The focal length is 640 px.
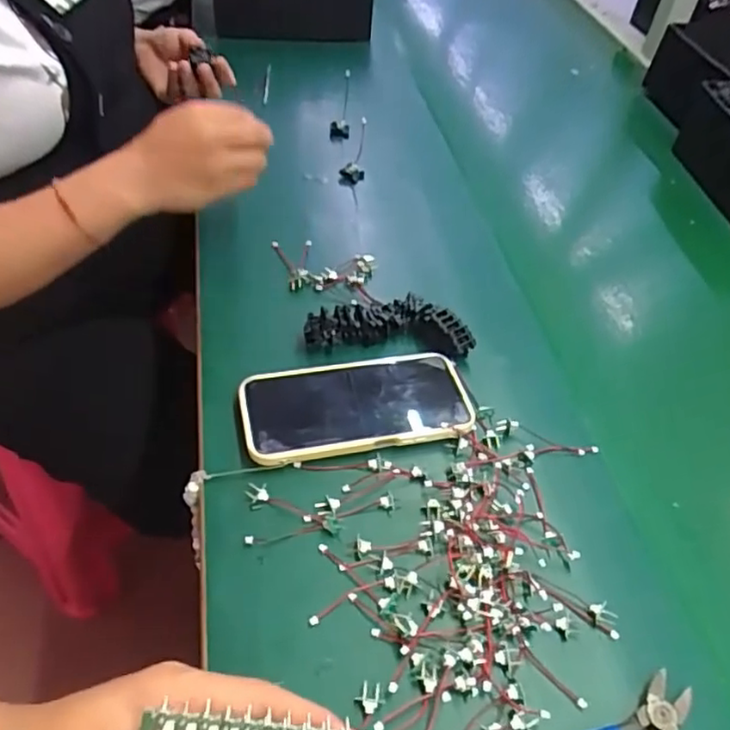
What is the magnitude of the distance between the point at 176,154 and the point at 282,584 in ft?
1.203

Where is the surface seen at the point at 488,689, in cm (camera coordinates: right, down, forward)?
(7.0, 18.5, 35.1)

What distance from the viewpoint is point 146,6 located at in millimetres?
1247

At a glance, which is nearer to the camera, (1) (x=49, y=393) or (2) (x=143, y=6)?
(1) (x=49, y=393)

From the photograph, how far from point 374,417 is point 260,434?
8.5 centimetres

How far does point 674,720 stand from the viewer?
1.125 ft

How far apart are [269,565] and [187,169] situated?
1.117 ft

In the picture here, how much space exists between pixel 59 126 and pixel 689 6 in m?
0.993

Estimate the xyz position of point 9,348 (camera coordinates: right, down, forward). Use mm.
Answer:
(-380, -16, 672)

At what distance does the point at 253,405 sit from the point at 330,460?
7.5 centimetres

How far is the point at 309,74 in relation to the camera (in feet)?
3.129

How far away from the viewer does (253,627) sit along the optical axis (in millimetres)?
366

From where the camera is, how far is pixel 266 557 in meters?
0.401

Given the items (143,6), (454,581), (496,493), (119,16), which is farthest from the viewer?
(143,6)

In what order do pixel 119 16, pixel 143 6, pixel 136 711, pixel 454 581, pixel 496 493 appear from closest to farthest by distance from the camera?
1. pixel 136 711
2. pixel 454 581
3. pixel 496 493
4. pixel 119 16
5. pixel 143 6

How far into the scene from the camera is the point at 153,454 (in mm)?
700

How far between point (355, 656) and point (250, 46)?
2.918 feet

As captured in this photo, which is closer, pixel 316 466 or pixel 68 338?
pixel 316 466

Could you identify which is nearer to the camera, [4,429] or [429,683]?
[429,683]

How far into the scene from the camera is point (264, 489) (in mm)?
429

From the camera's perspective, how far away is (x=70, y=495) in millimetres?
992

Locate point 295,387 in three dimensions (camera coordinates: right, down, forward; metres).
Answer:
(-0.054, 0.019, 0.487)

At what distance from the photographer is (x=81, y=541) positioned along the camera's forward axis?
39.29 inches
